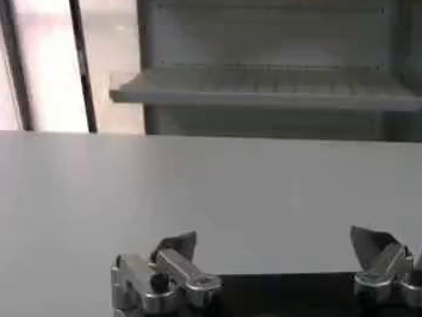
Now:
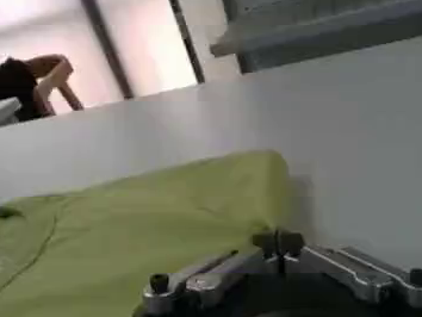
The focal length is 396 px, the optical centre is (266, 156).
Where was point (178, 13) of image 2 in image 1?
[80, 51]
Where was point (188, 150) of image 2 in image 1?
[5, 201]
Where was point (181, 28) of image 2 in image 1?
[81, 65]
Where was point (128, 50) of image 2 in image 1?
[36, 67]
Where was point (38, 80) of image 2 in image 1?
out of view
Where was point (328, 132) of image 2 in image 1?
[136, 213]
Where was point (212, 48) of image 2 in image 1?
[113, 93]
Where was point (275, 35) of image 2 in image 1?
[175, 95]
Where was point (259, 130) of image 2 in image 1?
[81, 196]
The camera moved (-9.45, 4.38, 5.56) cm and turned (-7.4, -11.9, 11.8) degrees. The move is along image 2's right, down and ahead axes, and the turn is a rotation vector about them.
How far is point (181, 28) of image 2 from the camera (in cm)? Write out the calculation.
In image 1: (81, 65)
Lens distortion: small
Corrected for the turn = (81, 65) rotated by (7.4, 11.9, -11.8) degrees = (150, 49)
Parallax in x = 150 - 181 = -31 px
Pixels from centre = 150 - 266 = -116 px
Depth = (focal length * move right - pixels from centre * move ahead) / parallax = (396 * (-9.45) - (-116) * 5.56) / (-31) = (-3742.2 - (-644.96)) / (-31) = -3097.24 / (-31) = 99.9 cm
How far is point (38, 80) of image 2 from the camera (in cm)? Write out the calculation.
In image 1: out of view, so can't triangulate
Depth: about 182.2 cm
